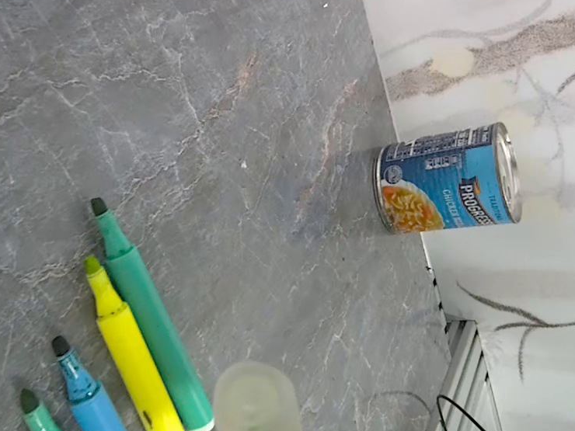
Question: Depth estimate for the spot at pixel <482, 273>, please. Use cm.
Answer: Depth: 68.5cm.

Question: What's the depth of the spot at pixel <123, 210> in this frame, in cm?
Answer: About 24.7cm.

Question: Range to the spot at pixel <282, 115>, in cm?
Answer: It's 37.8cm away.

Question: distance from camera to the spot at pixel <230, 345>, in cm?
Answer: Roughly 30.5cm from the viewpoint.

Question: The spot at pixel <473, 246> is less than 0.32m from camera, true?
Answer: no

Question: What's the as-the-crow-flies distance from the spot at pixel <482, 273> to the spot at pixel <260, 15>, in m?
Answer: 0.458m or so.

